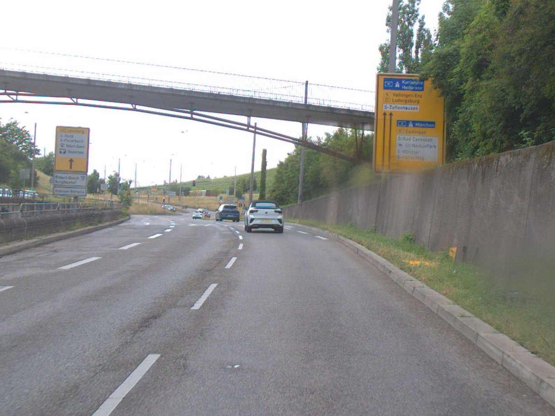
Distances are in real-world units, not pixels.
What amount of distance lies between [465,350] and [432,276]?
17.6 feet

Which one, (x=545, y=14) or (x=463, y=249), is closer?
(x=545, y=14)

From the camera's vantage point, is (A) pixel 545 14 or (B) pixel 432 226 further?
(B) pixel 432 226

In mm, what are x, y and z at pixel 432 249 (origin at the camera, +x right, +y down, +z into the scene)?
(3929, 1015, 18223)

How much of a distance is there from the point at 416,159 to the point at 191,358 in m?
21.3

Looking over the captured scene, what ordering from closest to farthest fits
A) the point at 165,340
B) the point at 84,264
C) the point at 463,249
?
the point at 165,340 → the point at 463,249 → the point at 84,264

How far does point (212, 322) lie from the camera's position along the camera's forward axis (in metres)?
9.17

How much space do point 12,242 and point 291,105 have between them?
79.1ft

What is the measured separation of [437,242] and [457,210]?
1.74 metres

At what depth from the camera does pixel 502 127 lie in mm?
18567

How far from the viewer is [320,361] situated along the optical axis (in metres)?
7.05

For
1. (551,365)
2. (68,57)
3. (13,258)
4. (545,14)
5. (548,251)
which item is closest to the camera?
(551,365)

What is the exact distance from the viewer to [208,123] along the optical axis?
1769 inches

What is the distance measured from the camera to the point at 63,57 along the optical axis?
41158 mm

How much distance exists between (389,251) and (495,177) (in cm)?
498

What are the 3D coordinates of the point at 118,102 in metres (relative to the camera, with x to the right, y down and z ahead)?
(-9.18, -5.81, 42.25)

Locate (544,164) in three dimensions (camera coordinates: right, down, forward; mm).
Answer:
(4102, -640, 10923)

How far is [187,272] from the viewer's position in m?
15.5

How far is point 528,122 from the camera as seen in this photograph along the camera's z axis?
18267 mm

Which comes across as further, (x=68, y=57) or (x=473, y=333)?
(x=68, y=57)

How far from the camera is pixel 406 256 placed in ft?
56.2

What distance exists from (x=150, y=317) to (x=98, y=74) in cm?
3404

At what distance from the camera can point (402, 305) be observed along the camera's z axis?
10976mm
